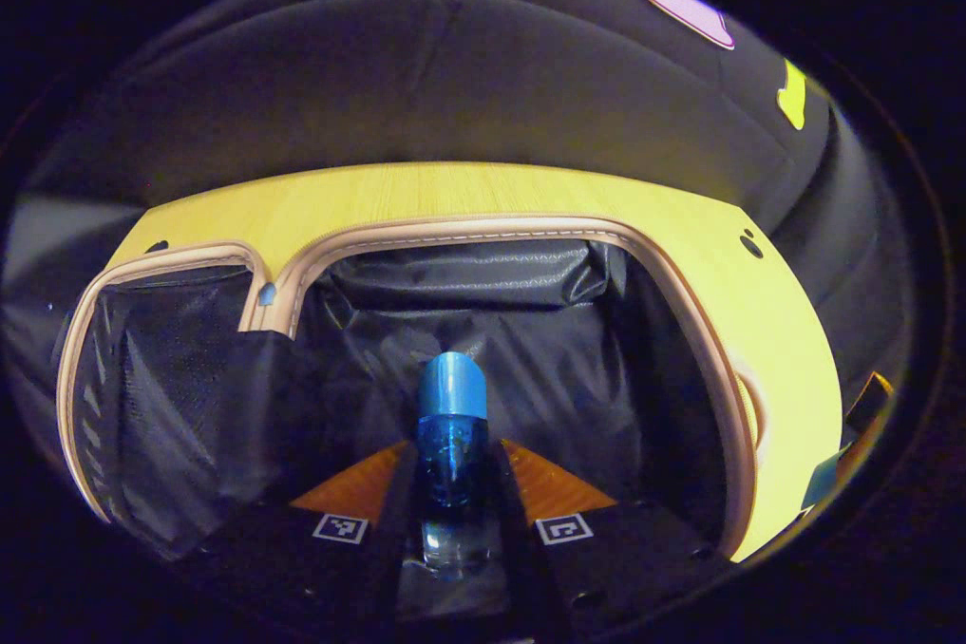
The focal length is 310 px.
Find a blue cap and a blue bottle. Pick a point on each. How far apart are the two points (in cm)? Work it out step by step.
Blue cap: pixel (453, 381), depth ≈ 15.3 cm
Blue bottle: pixel (453, 433), depth ≈ 13.3 cm
Gap across the image ≈ 2.4 cm
Depth gap = 15.3 - 13.3 = 2.0 cm
Total distance = √(gap across the image² + depth gap²) = √(2.4² + 2.0²) = 3.1 cm
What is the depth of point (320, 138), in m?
0.26
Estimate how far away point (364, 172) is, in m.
0.32
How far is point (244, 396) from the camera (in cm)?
10.1
